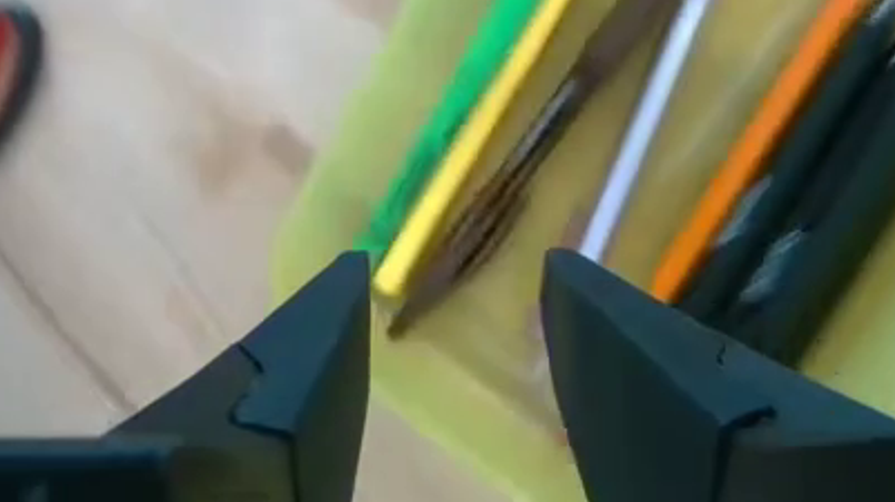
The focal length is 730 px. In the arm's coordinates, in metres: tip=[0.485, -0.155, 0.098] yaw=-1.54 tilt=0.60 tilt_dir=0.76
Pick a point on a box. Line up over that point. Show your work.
Box: at (608, 226)
Where the gripper would land: (594, 257)
Error right in the picture ≈ 0.005 m
Error up in the picture ≈ 0.009 m
Picture right, in the arm's axes = (cos(yaw), sin(yaw)) = (cos(-1.54), sin(-1.54)) = (0.031, -1.000)
Picture up, in the arm's axes = (-sin(yaw), cos(yaw)) = (1.000, 0.031)
Move = error right × picture right + error up × picture up = 0.005 × (0.031, -1.000) + 0.009 × (1.000, 0.031) = (0.009, -0.005) m
Goal = tip + move = (0.485, -0.155) + (0.009, -0.005) = (0.494, -0.160) m
Length of the move = √(0.009² + (-0.005)²) = 0.010 m
Lined up to begin with (within 0.02 m)? 0.010 < 0.02, so yes
